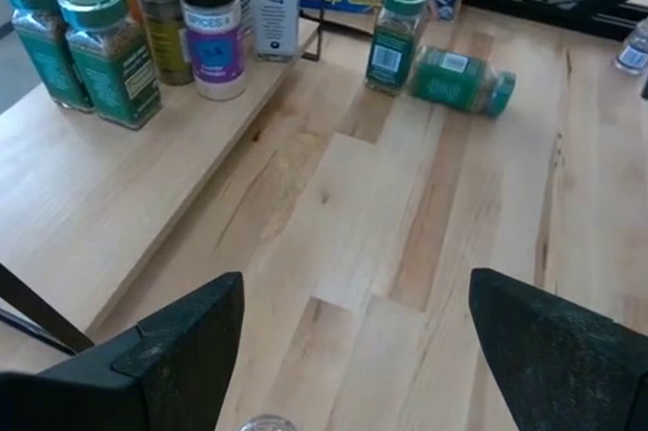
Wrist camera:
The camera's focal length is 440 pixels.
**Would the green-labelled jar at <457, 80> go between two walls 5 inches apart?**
yes

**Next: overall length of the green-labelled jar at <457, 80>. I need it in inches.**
4.1

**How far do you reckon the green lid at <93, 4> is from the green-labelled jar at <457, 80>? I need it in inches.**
13.6

